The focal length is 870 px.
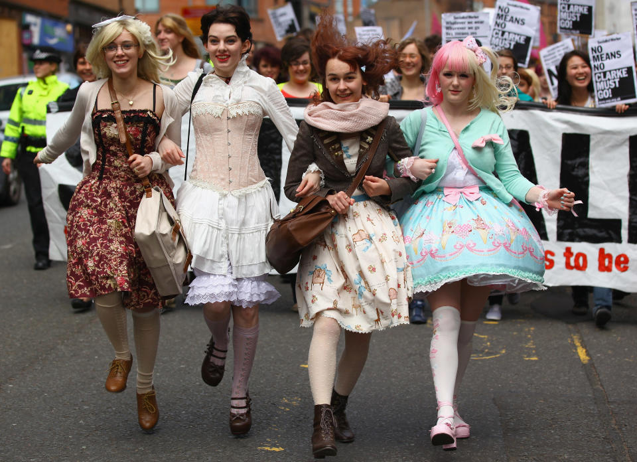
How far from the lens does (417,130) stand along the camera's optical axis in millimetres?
4316

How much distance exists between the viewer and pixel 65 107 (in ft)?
25.0

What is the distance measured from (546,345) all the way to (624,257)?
1.20 m

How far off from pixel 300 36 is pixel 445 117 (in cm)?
430

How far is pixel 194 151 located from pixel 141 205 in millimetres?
3210

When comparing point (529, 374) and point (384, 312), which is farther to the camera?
point (529, 374)

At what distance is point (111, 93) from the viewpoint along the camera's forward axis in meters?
4.32

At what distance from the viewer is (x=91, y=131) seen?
4.32 meters

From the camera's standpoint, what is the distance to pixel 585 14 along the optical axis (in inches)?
340

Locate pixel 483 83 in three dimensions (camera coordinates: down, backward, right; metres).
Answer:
(-0.72, -4.25, 0.80)

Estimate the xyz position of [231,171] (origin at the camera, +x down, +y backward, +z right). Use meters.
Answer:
(-0.30, -4.34, -0.43)

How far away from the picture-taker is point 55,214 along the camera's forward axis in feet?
25.8

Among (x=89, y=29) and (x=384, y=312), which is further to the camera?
(x=89, y=29)

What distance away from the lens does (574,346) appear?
6.01 m

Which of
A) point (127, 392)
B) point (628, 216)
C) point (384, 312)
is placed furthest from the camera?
point (628, 216)

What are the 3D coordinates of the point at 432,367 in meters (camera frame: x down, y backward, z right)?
(0.63, -4.02, 0.53)

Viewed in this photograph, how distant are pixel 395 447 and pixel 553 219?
3383 mm

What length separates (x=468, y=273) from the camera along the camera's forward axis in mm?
3900

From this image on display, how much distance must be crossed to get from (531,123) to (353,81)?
336 centimetres

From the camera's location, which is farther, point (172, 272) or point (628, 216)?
point (628, 216)

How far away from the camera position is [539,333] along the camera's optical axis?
21.0 feet

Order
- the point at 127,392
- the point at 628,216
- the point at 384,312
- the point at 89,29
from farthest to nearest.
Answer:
the point at 89,29, the point at 628,216, the point at 127,392, the point at 384,312

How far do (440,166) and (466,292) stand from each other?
24.9 inches
